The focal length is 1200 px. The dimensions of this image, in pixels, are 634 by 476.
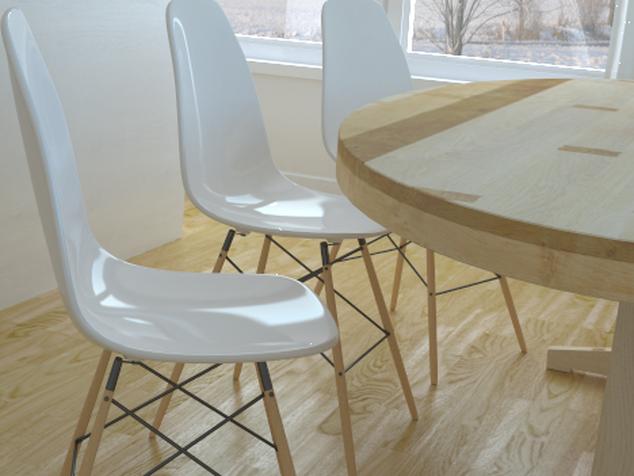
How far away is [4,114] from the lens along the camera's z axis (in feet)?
10.2

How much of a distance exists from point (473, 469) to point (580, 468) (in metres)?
0.23

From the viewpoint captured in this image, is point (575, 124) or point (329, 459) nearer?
point (575, 124)

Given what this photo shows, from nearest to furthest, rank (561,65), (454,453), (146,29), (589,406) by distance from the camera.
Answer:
(454,453) → (589,406) → (146,29) → (561,65)

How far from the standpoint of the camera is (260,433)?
260 cm

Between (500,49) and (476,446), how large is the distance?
2508mm

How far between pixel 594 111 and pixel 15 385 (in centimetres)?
140

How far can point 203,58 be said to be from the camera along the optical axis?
2.57 meters

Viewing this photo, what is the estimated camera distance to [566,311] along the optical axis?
3690 millimetres

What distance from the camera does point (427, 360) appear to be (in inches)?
124

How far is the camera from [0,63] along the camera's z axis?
3054mm

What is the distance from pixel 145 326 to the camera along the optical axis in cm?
178

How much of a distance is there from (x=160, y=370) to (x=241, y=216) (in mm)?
583

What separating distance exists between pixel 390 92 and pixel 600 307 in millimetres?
989

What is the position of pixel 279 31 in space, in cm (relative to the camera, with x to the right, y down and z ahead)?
(-16, -89, 513)

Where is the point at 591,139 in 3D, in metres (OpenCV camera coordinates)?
(0.46, -0.17, 2.04)

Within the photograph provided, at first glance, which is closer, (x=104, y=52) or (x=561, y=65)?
(x=104, y=52)

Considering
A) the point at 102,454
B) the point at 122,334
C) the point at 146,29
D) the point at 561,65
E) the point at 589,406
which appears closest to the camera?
the point at 122,334

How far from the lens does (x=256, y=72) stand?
5054 millimetres

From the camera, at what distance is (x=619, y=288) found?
1304 millimetres

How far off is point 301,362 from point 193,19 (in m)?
0.96

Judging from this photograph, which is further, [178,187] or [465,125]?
[178,187]

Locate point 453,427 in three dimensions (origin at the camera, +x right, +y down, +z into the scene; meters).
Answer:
(0.30, 0.41, 2.72)
